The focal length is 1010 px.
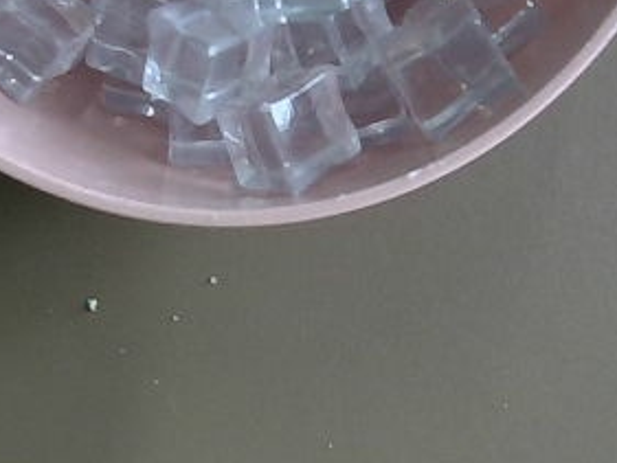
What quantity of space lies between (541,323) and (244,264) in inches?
3.65

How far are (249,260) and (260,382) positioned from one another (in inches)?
1.51

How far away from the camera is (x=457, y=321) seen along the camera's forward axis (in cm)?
31.2

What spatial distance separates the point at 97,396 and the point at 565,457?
14.6 cm

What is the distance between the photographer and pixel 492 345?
31.2cm

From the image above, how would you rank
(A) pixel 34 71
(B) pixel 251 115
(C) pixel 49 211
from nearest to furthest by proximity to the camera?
(B) pixel 251 115 → (A) pixel 34 71 → (C) pixel 49 211

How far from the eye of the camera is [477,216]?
0.311 meters

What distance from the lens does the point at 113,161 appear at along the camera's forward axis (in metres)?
0.244

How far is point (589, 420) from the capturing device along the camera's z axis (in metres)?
0.314

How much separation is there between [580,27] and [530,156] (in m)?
0.093

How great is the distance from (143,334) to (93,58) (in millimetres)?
93

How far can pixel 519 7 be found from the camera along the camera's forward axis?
0.239 m

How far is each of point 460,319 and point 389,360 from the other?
0.082 ft

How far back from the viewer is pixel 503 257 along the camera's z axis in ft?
1.021

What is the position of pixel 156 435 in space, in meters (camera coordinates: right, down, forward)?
(-0.047, 0.064, 0.312)

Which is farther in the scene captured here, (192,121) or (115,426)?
(115,426)

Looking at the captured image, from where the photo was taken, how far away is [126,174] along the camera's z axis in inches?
9.30

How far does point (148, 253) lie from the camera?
30.9 centimetres

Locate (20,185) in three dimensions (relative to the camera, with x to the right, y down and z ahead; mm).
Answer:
(-88, -14, 308)

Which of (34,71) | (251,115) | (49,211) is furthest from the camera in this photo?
(49,211)

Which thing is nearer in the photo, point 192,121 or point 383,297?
point 192,121

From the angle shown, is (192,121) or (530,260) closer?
(192,121)

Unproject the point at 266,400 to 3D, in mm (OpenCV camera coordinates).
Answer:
(-13, 52, 312)
